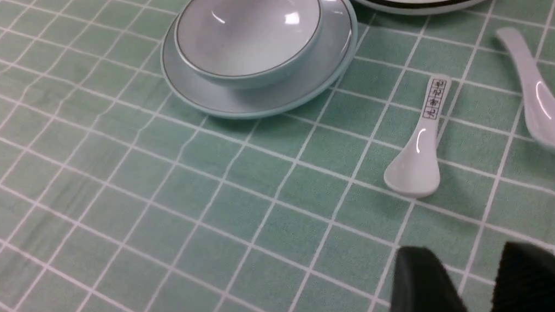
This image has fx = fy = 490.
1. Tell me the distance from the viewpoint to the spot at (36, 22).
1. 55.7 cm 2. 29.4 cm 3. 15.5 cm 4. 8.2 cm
1
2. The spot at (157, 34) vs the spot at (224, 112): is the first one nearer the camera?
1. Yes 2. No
2
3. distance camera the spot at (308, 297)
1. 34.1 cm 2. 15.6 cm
1
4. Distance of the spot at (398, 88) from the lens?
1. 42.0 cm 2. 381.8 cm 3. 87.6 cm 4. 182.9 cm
1
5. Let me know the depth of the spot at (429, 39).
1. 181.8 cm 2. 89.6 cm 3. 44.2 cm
3
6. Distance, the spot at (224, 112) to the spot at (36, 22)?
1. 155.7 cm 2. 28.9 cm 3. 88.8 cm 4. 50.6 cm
2
